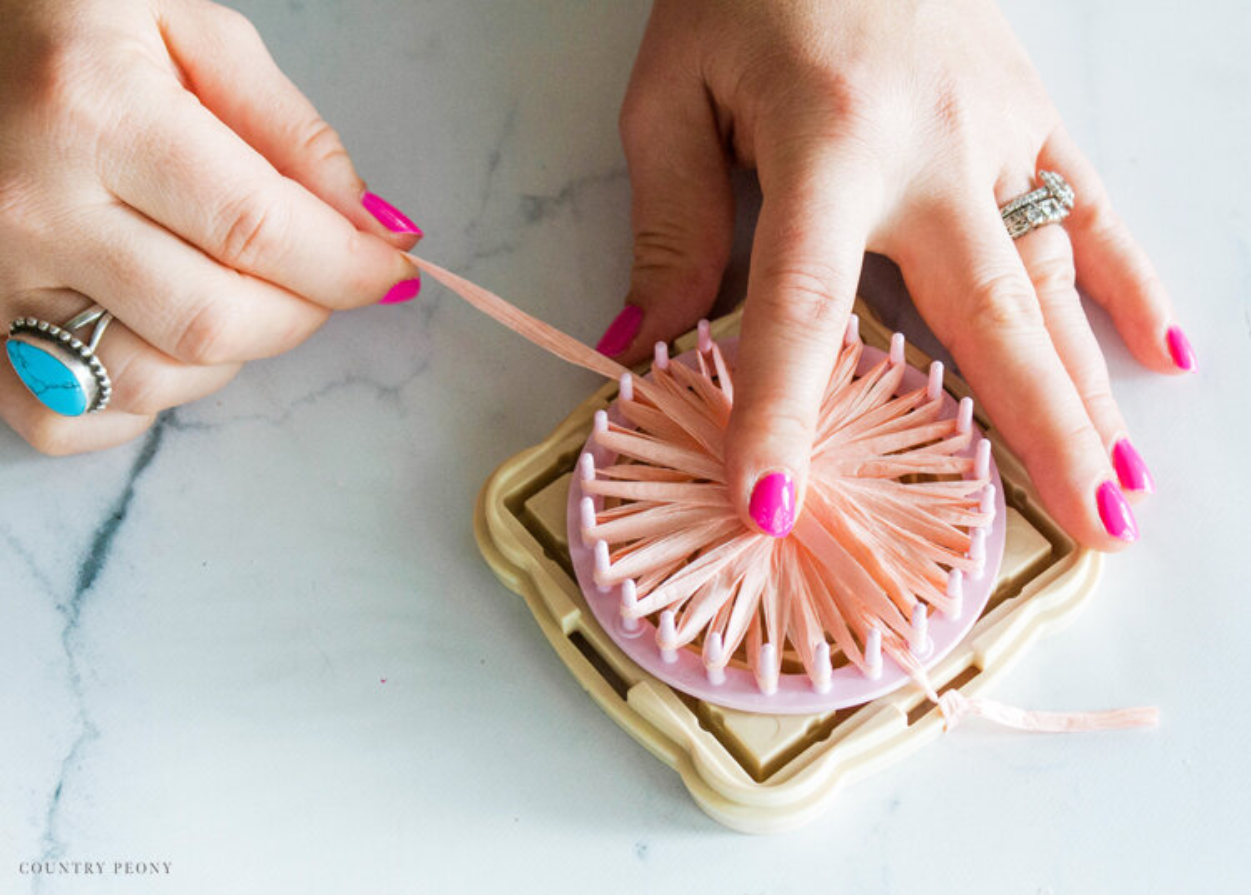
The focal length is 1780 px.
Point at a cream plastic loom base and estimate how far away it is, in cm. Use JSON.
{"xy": [756, 744], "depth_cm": 30.6}
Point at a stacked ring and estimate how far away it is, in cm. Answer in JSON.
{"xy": [1038, 205], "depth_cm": 36.4}
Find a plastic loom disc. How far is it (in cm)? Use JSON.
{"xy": [788, 682], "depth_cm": 30.9}
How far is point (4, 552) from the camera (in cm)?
34.7
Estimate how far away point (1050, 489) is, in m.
0.330
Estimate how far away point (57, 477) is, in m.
0.355
